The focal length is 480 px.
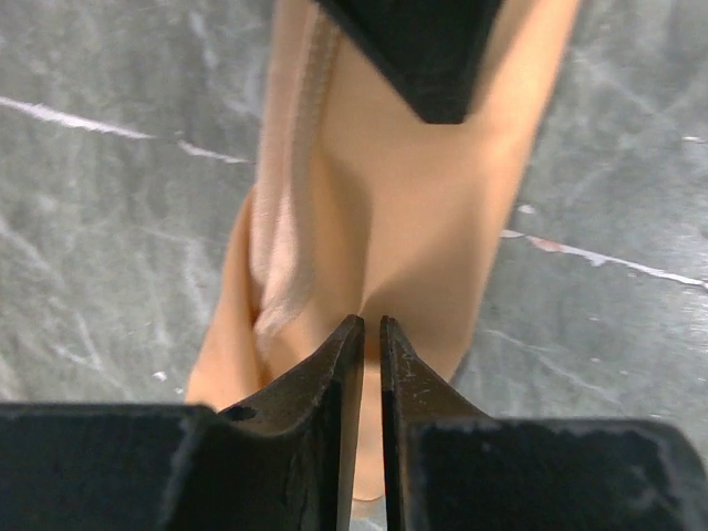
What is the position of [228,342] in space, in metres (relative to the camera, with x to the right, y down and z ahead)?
(-0.043, 0.027, 0.170)

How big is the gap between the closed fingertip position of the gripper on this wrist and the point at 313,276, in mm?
24

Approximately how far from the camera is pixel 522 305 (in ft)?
0.48

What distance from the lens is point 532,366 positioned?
151 mm

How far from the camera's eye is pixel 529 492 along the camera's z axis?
0.098 ft

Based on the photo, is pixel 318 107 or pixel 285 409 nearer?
pixel 285 409

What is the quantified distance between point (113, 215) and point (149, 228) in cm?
1.8

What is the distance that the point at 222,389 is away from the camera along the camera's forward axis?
17.8 centimetres

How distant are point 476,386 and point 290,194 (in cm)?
8.9

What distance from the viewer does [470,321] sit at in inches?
5.93

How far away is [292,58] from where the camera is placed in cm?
13.8

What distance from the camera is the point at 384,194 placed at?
144 mm

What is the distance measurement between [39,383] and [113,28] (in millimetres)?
175

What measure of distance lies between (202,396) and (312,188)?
0.312 ft

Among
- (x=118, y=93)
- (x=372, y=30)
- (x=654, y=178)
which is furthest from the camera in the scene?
(x=118, y=93)

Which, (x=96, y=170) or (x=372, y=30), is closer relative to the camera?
(x=372, y=30)

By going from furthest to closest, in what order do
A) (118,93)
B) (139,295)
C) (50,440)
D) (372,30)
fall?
(139,295)
(118,93)
(372,30)
(50,440)

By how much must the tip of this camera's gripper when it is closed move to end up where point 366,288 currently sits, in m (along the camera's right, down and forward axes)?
(-0.001, -0.011, 0.005)

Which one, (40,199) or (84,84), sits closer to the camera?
(84,84)

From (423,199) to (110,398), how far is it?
0.18 meters

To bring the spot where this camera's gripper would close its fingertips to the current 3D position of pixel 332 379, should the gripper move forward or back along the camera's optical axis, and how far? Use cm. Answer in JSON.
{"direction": "back", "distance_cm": 5.6}

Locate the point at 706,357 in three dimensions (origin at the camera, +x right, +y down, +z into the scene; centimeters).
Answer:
(10.3, 2.7, 13.1)

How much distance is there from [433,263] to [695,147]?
3.04 inches

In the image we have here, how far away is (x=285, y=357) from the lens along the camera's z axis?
0.541 feet

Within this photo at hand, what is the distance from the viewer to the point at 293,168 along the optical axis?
0.14m

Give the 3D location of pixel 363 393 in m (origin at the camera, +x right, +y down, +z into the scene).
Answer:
(0.004, 0.043, 0.161)

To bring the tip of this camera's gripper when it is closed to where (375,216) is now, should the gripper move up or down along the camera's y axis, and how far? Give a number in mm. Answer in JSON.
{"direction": "up", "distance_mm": 33}
